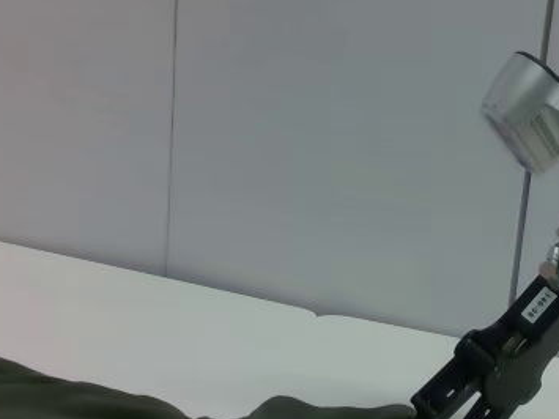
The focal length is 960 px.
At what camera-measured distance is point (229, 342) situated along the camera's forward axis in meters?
0.80

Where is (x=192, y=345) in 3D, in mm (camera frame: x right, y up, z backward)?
(-71, -111, -778)

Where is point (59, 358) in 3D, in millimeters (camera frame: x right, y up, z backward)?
(-166, -113, -728)

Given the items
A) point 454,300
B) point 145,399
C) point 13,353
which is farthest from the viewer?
point 454,300

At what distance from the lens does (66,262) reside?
1.02 m

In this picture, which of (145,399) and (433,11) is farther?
(433,11)

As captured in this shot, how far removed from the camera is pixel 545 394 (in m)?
0.72

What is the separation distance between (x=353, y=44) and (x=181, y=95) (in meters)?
0.19

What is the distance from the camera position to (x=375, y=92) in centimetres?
87.1

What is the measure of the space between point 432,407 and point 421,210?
0.32m

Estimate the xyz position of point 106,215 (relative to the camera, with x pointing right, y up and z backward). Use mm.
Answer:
(-183, -6, -1029)

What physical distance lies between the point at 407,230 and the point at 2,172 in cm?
47.6

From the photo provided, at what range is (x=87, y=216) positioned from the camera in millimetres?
1041

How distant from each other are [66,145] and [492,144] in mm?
461

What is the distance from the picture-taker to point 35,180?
1.07 metres

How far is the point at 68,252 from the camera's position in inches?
41.71

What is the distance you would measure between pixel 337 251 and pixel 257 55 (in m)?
0.20

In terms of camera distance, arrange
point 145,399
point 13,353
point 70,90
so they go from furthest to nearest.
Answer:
point 70,90 > point 13,353 > point 145,399

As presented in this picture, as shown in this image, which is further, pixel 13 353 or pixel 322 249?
pixel 322 249

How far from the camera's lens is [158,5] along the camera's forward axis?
966mm

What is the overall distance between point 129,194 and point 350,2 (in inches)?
12.23

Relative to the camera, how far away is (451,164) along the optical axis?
846 millimetres

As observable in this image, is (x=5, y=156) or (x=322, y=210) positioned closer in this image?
(x=322, y=210)
